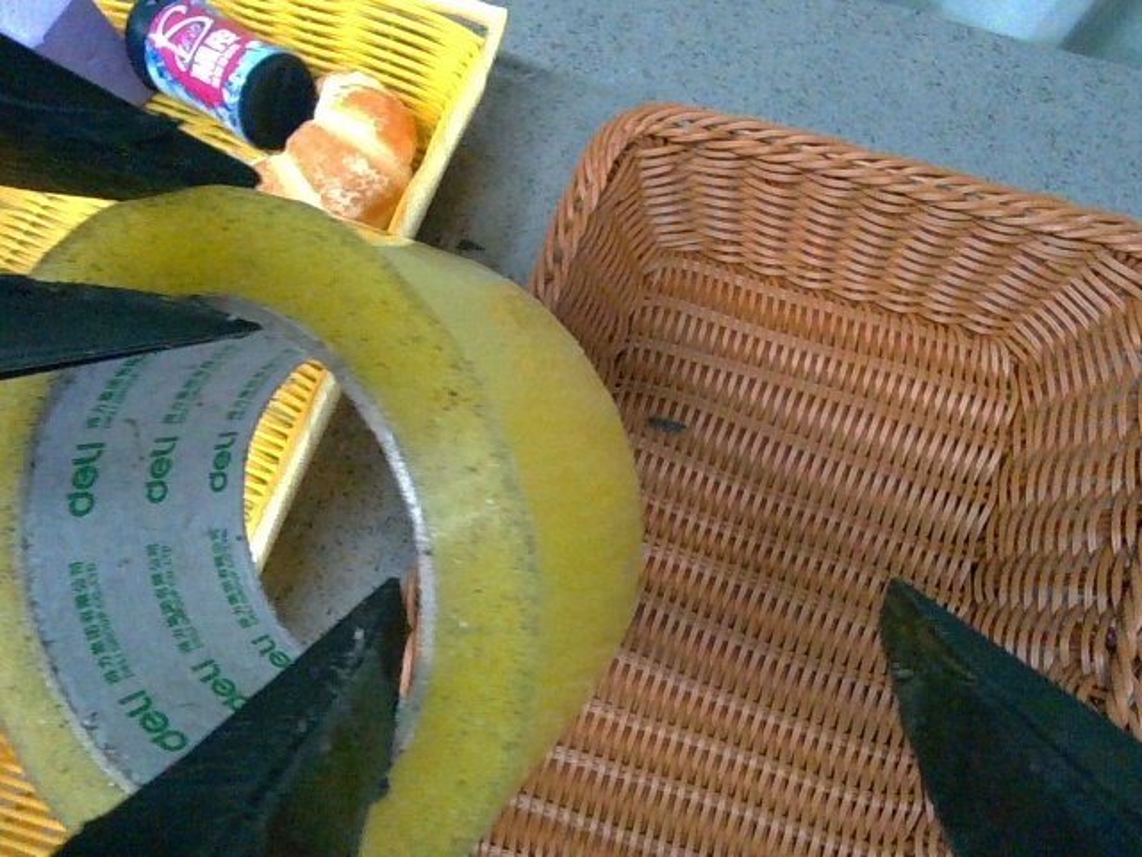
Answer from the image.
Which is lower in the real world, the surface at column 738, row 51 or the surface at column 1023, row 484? the surface at column 738, row 51
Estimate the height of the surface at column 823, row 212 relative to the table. 4.7 cm
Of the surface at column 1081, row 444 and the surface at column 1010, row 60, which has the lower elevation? the surface at column 1010, row 60
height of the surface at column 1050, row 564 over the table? 3.8 cm
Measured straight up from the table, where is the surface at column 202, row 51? 4.9 cm
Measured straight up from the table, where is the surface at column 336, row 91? 4.8 cm
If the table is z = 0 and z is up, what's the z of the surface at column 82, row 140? 23.7 cm
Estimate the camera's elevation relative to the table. 30.9 cm
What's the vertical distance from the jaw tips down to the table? 20.6 cm
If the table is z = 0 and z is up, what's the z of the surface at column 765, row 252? 2.3 cm
